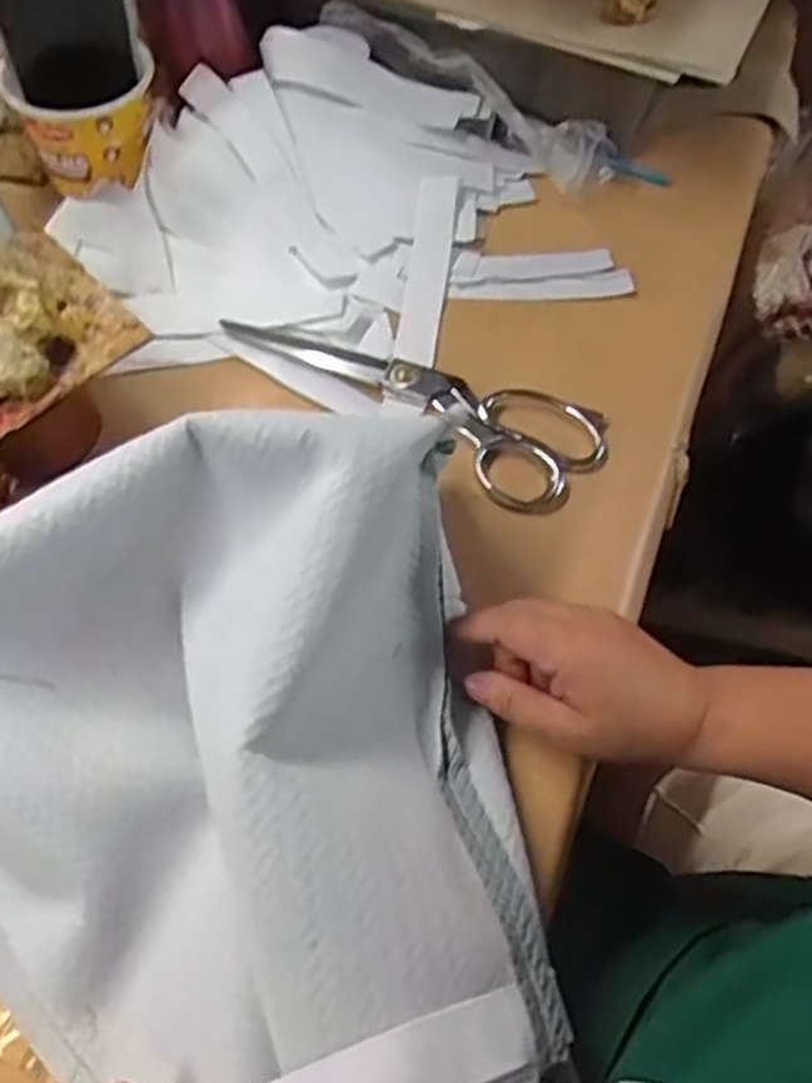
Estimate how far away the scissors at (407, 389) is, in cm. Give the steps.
Edge pixels: (220, 328), (608, 458)
Physical span across the view ≈ 24.6 cm
Apparent span = √((608 − 220)² + (458 − 328)²) = 409 px
Focal length ≈ 840 px
Depth = focal length × physical span / apparent span = 840 × 24.6 / 409 = 50.5 cm
